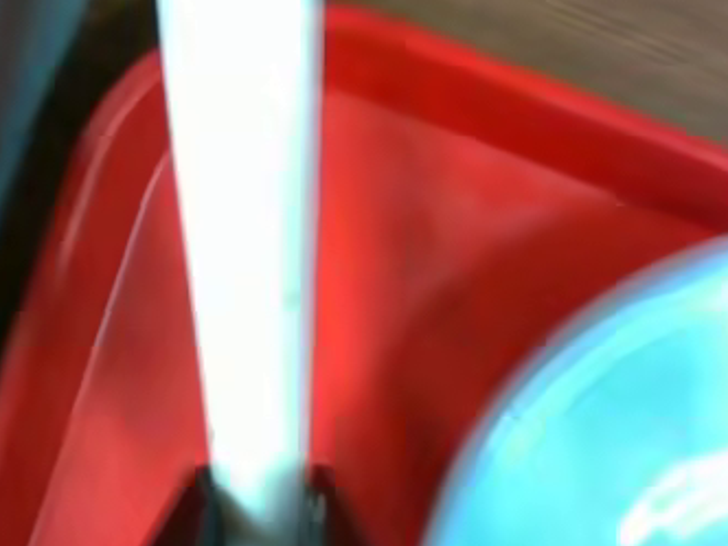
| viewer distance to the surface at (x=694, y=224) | 7.0 in |
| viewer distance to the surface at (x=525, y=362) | 6.7 in |
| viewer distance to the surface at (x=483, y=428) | 6.6 in |
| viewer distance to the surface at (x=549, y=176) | 6.6 in |
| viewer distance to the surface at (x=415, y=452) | 6.5 in |
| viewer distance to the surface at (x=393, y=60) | 5.7 in |
